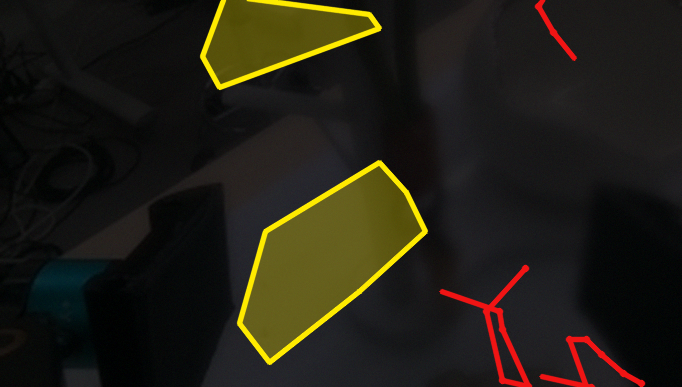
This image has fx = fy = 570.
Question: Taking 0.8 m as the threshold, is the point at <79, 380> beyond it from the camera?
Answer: no

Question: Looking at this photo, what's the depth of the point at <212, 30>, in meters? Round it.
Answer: 1.84 m

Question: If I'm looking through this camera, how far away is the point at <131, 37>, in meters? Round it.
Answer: 1.88 m

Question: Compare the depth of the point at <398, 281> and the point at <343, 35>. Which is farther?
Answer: the point at <398, 281>

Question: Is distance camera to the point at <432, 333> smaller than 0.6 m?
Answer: yes

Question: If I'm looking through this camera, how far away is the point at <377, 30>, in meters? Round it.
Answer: 0.18 m

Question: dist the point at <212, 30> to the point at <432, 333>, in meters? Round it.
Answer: 1.72 m

